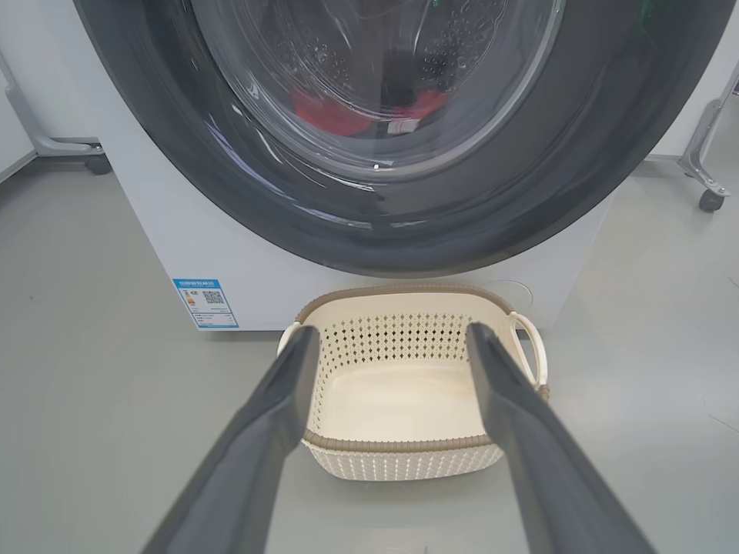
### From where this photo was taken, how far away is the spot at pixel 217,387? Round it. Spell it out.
Fifty-eight centimetres

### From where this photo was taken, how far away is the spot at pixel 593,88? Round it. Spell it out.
Thirty-two centimetres

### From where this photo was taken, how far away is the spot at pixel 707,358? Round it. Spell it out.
Sixty centimetres

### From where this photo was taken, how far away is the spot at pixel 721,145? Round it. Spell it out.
One hundred thirty-one centimetres

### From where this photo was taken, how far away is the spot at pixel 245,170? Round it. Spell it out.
Forty centimetres

